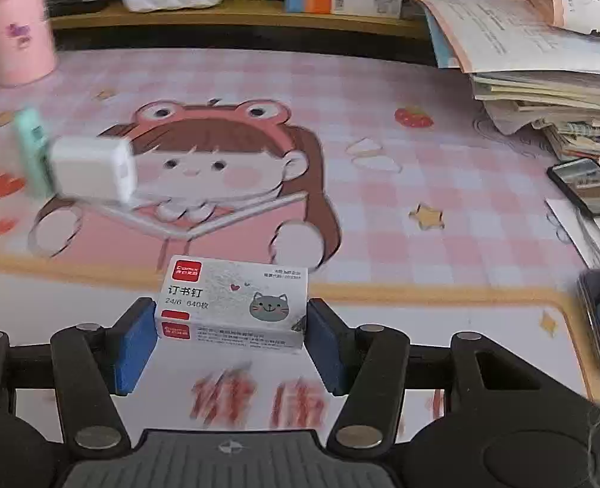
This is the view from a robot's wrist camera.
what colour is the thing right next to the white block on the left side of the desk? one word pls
green
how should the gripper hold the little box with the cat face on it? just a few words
gently by its ends, without crushing it
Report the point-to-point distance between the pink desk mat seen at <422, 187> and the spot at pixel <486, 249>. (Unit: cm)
7.0 cm.
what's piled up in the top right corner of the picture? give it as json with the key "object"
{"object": "papers"}
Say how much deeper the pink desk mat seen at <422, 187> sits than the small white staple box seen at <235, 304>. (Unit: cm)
18.9 cm.
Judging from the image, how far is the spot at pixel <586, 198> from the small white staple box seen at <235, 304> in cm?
32.3 cm.
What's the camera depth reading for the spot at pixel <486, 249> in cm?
28.0 cm.
